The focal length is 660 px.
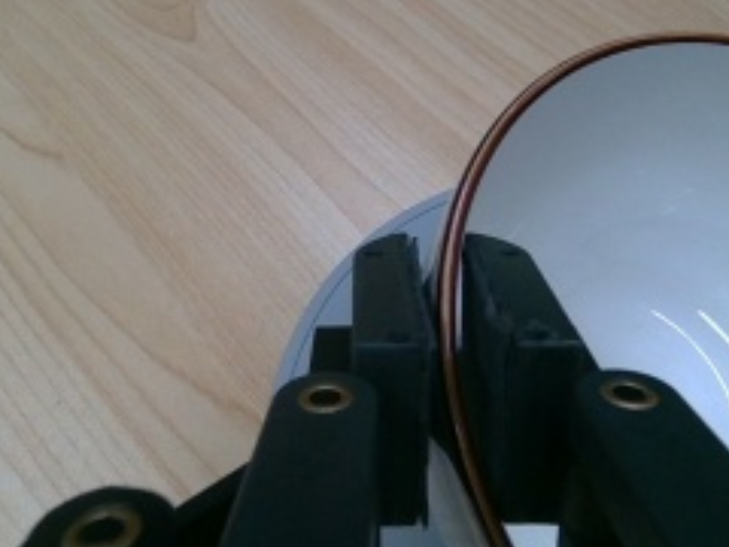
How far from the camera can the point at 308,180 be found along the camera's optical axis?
8.05 inches

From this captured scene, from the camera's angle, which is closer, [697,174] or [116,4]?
[697,174]

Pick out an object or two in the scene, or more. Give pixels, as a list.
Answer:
- flat grey plate [335, 320]

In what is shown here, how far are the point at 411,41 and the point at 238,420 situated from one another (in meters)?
0.146

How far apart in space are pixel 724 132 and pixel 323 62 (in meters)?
0.135

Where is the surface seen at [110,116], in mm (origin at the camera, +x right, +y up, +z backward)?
(-85, 52, -220)

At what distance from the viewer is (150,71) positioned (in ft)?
0.756

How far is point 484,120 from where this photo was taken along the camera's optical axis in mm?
215

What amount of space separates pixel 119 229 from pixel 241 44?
8.4 centimetres

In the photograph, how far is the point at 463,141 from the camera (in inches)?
8.29

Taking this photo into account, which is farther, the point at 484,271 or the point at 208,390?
the point at 208,390

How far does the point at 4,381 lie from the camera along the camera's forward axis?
0.175 metres

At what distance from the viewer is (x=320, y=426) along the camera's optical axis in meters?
0.065

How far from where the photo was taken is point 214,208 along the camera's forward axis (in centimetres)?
20.0

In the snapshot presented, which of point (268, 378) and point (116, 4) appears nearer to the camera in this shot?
point (268, 378)

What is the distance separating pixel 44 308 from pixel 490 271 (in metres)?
0.143

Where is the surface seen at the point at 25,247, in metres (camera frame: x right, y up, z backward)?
(-0.099, 0.008, -0.196)

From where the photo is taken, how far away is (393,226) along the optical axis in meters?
0.186
